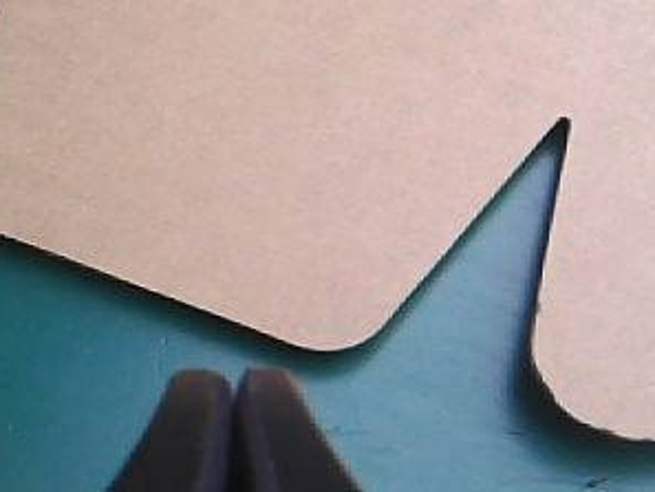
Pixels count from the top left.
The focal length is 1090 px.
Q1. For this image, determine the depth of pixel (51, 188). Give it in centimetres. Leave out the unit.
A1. 28.5

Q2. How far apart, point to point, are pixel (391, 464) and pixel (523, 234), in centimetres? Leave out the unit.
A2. 7.5

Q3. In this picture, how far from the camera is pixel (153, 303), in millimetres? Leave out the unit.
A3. 273

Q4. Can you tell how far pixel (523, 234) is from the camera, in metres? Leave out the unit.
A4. 0.296

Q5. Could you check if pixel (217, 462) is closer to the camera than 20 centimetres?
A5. Yep

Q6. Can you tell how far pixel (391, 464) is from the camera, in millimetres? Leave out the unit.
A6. 258

